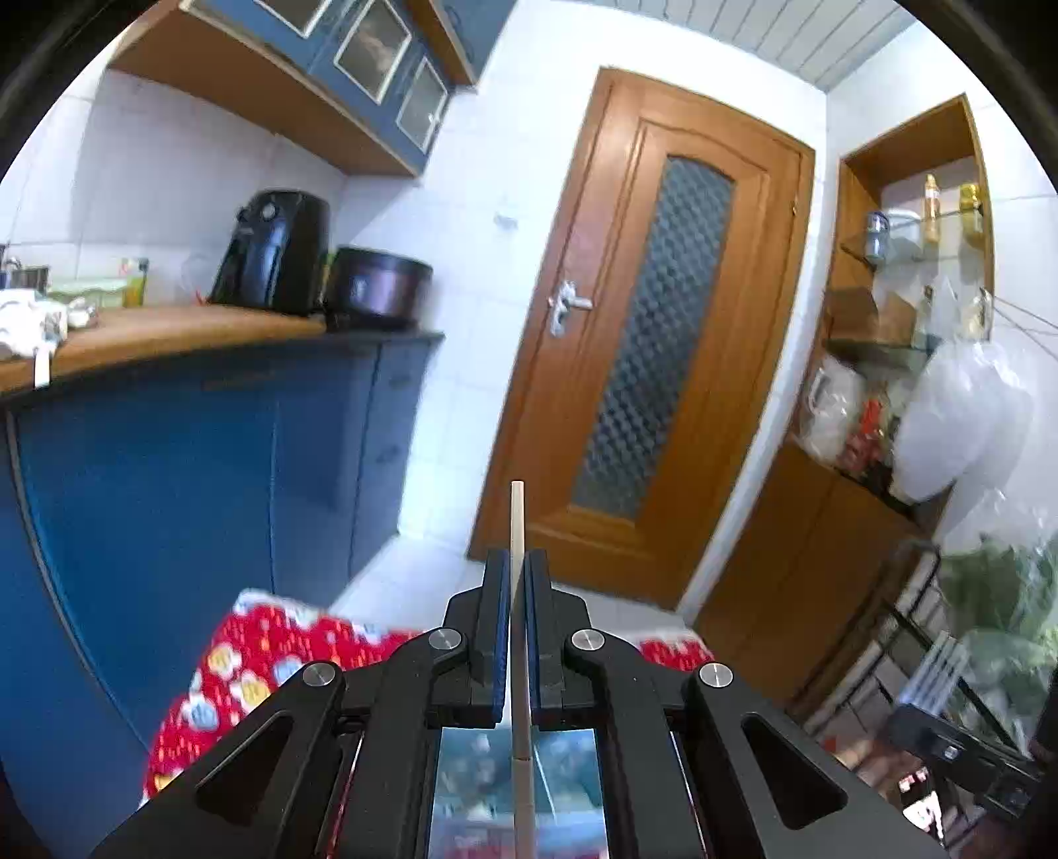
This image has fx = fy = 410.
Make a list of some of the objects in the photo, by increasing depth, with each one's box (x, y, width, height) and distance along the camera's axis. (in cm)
- black air fryer: [210, 190, 119, 125]; 65.9 cm
- dark rice cooker: [323, 246, 109, 84]; 98.8 cm
- brown wooden door: [471, 70, 342, 536]; 122.0 cm

